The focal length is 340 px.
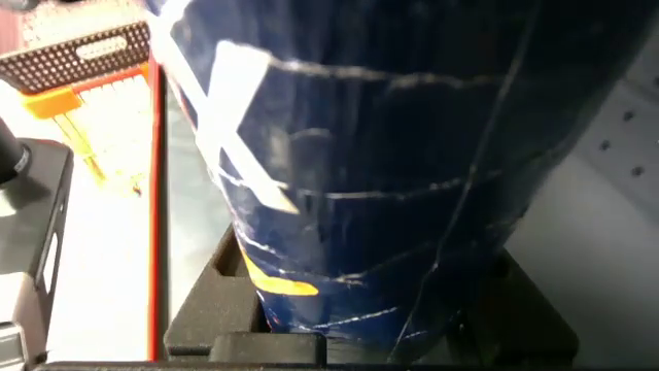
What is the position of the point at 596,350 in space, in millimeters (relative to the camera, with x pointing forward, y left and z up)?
(169, -137, -84)

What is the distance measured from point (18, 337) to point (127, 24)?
18.68 inches

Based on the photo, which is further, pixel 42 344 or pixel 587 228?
pixel 42 344

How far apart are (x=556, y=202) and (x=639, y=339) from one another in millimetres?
89

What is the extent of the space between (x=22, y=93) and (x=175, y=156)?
0.486m

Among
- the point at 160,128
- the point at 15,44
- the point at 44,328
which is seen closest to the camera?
the point at 160,128

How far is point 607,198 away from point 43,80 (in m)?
0.735

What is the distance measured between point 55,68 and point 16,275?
14.52 inches

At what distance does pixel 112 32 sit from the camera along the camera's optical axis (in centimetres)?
54.5

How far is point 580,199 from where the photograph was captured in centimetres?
22.9

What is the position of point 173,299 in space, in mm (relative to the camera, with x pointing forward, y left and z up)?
(186, 85, -63)

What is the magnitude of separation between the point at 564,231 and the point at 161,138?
0.292m

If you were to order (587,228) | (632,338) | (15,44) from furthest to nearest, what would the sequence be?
(15,44) → (587,228) → (632,338)

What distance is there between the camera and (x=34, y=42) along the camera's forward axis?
50.6 centimetres

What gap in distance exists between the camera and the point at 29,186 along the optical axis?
394 millimetres

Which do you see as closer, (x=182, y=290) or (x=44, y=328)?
(x=182, y=290)

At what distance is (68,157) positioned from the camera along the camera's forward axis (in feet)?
1.482

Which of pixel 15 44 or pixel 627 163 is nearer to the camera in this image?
pixel 627 163

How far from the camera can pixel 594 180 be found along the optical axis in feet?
0.772

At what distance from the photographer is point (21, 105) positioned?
544 millimetres

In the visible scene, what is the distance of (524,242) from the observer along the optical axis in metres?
0.212

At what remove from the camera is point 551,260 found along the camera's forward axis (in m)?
0.201

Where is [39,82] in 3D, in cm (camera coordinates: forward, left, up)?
(53.4, 45.9, 16.3)
